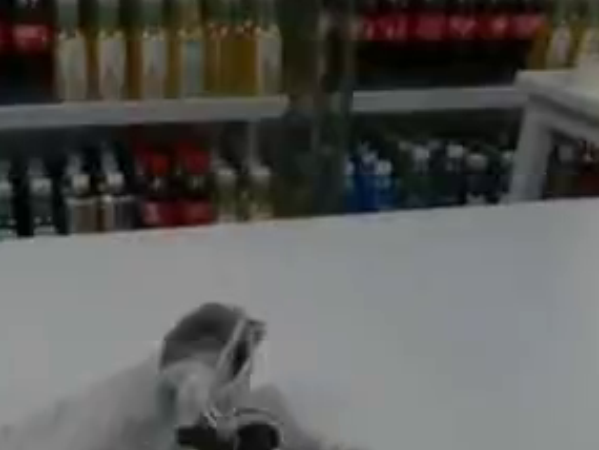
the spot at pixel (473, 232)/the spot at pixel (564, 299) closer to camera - The spot at pixel (564, 299)
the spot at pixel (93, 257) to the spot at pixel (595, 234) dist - 41.0 cm
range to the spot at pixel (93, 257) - 49.9 cm
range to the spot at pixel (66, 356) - 37.9 cm
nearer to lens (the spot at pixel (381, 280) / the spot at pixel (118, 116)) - The spot at pixel (381, 280)
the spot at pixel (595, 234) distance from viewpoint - 61.7 cm
